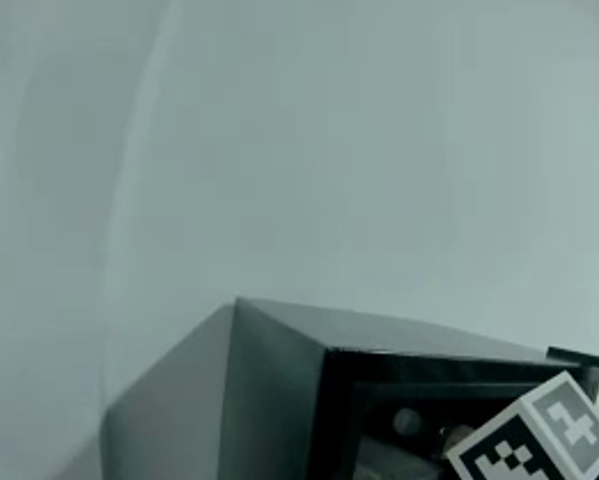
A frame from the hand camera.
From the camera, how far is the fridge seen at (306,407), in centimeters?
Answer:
approx. 20.1cm
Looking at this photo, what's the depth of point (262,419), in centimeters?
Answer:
approx. 28.8cm
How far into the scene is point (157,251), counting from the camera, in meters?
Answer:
approx. 0.489m
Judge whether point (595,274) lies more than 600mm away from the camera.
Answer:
yes
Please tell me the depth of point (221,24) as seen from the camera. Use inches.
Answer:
approx. 20.8in
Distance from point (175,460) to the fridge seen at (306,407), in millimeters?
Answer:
approx. 417mm
